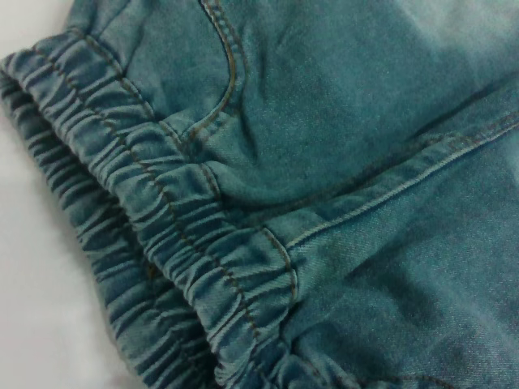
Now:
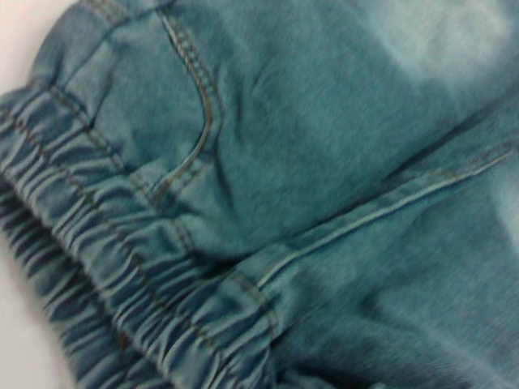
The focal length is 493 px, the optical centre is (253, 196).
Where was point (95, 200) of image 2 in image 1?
[128, 142]
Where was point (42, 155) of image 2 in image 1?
[78, 97]
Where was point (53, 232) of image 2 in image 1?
[89, 167]
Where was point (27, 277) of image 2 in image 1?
[63, 208]
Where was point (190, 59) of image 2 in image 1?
[216, 17]
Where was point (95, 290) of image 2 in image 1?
[128, 222]
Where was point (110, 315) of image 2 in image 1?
[141, 247]
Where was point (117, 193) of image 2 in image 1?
[149, 137]
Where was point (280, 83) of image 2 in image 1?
[303, 42]
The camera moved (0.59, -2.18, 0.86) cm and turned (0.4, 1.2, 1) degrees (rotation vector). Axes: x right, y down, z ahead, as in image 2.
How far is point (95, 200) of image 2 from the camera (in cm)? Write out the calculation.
In image 1: (128, 142)
Lens distortion: small
Corrected for the turn = (128, 142) rotated by (-0.4, -1.2, -1) degrees = (116, 147)
Disparity in y = 147 - 200 = -53 px
Pixels from centre = 147 - 196 = -49 px
Depth = (focal length * move down - pixels from centre * move ahead) / disparity = (493 * (-2.18) - (-49) * 0.86) / (-53) = (-1074.74 - (-42.14)) / (-53) = -1032.6 / (-53) = 19.5 cm
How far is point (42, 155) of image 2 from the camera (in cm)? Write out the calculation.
In image 1: (78, 97)
Lens distortion: small
Corrected for the turn = (78, 97) rotated by (-0.4, -1.2, -1) degrees = (65, 103)
Disparity in y = 103 - 155 = -52 px
Pixels from centre = 103 - 196 = -93 px
Depth = (focal length * move down - pixels from centre * move ahead) / disparity = (493 * (-2.18) - (-93) * 0.86) / (-52) = (-1074.74 - (-79.98)) / (-52) = -994.76 / (-52) = 19.1 cm
